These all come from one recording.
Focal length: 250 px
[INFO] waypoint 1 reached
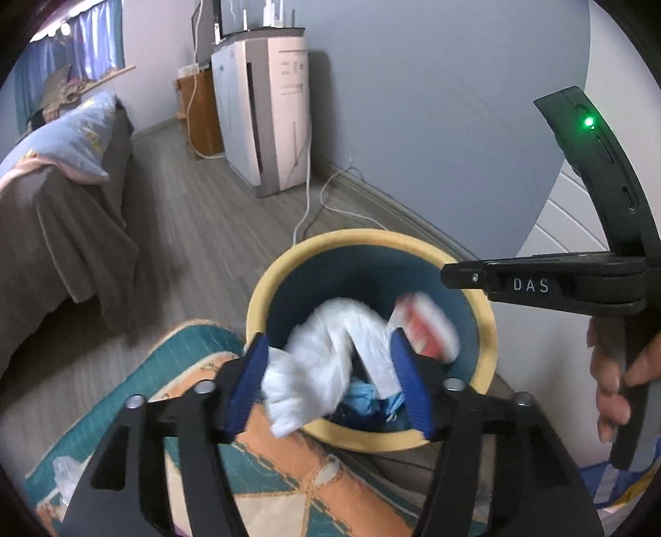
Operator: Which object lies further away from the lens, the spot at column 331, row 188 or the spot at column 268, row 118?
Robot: spot at column 331, row 188
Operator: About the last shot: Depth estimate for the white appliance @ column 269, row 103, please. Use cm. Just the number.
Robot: 64.2
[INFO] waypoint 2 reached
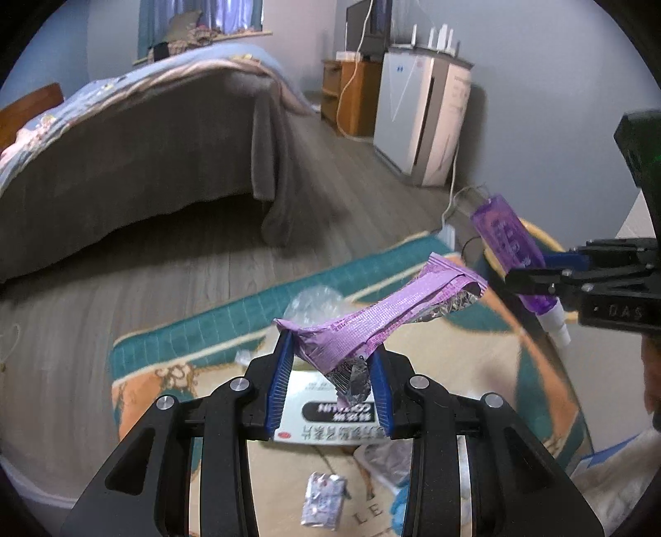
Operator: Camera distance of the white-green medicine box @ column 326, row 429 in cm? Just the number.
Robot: 18.7
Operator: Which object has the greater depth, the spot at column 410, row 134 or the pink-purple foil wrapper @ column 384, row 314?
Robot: spot at column 410, row 134
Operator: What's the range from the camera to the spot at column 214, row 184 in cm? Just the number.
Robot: 56.8
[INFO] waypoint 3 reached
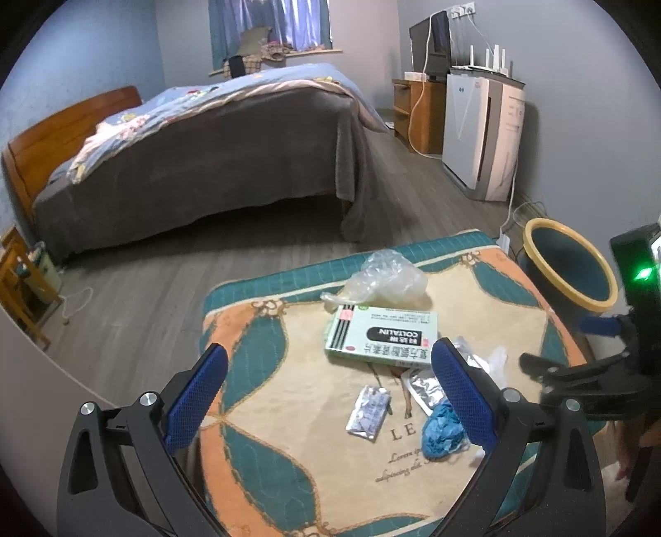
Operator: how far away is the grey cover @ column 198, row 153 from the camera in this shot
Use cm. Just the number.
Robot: 67.0
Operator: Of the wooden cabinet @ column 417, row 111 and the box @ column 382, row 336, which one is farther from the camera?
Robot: wooden cabinet
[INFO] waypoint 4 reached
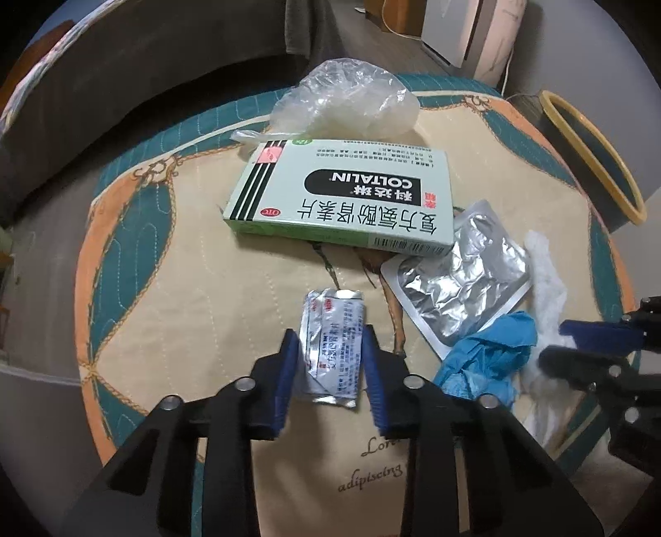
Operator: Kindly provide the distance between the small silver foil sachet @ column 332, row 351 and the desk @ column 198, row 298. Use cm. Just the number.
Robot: 8.3
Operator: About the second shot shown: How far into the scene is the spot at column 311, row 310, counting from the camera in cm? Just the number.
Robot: 23.9
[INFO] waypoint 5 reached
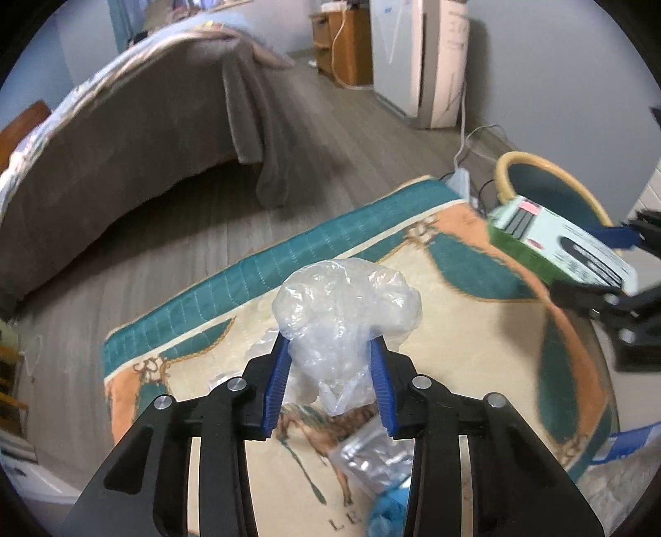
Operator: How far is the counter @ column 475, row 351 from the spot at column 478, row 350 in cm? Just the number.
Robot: 0.3
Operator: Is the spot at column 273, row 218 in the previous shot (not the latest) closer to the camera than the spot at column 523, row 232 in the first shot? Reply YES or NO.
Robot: YES
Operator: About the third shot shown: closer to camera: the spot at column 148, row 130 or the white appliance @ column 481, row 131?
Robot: spot at column 148, row 130
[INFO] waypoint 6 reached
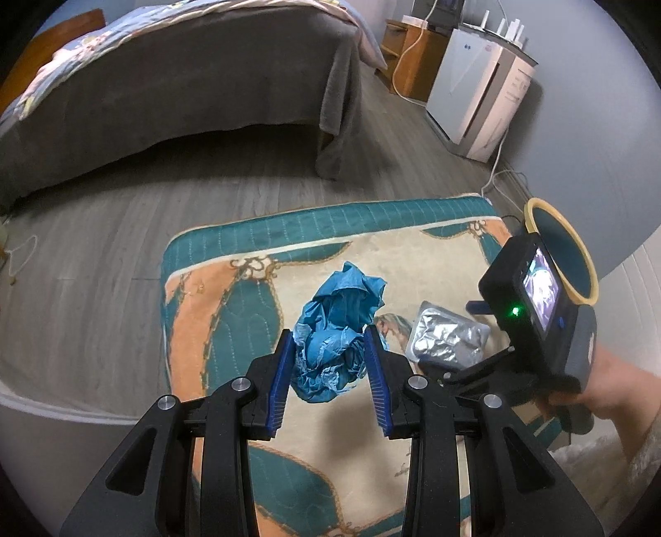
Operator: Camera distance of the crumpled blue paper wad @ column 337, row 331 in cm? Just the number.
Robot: 12.1
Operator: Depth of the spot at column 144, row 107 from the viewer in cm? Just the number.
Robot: 44.8
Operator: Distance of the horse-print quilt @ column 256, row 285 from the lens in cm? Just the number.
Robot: 25.6
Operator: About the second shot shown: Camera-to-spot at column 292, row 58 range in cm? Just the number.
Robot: 210.1
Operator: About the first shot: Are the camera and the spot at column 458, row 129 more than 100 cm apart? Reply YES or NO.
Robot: NO
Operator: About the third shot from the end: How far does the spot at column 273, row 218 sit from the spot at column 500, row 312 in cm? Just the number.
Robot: 13.6
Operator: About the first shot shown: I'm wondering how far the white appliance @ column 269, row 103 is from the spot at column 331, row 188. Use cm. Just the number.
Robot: 38.5
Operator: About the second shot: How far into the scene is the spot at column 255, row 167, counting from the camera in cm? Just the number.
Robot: 53.3
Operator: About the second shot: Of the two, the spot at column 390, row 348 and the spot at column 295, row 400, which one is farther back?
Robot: spot at column 390, row 348
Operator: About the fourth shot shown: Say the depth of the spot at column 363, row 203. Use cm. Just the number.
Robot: 12.7
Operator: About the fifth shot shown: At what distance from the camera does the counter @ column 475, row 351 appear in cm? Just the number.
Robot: 19.4
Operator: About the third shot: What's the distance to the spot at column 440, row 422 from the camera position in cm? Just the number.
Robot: 19.6
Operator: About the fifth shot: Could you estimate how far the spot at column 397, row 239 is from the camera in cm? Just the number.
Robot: 25.7
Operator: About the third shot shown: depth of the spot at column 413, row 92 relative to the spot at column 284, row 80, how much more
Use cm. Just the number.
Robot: 61.7
